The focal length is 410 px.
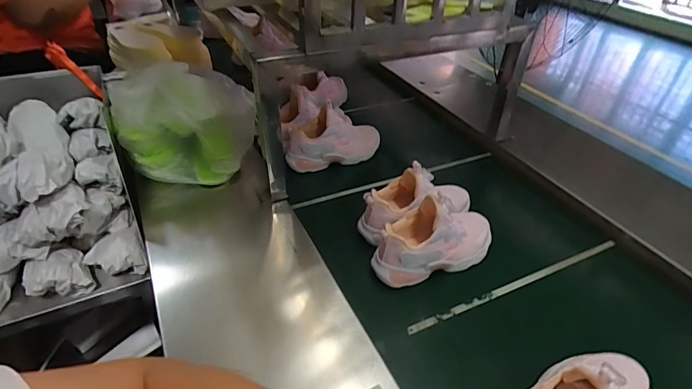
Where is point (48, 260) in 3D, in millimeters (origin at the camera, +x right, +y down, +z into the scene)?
(-434, 97, 601)

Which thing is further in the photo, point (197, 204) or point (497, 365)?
point (197, 204)

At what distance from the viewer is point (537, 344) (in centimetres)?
55.1

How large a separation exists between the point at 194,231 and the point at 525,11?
1302mm

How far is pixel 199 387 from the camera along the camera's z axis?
322 mm

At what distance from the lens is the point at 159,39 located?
3.510 ft

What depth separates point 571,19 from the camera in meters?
1.46

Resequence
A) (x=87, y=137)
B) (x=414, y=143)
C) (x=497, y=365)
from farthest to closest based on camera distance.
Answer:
(x=414, y=143)
(x=87, y=137)
(x=497, y=365)

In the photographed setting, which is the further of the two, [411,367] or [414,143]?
[414,143]

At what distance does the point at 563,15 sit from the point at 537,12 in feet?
0.29

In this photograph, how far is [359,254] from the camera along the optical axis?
2.484ft

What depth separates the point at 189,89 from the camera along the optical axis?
0.77 meters

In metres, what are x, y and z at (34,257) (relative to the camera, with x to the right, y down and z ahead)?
(-0.451, 0.091, 0.595)

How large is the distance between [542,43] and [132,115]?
141.3 cm

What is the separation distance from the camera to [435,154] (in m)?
1.14

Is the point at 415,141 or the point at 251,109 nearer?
the point at 251,109

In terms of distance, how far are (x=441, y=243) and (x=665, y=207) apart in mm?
2208

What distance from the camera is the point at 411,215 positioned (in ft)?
2.12

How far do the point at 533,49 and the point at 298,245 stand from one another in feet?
3.95

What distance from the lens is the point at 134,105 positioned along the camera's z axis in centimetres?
69.0

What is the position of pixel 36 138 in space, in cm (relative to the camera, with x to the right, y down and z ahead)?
(-53.8, -9.7, 71.7)

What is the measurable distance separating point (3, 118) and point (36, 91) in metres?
0.07

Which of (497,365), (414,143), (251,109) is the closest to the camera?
(497,365)
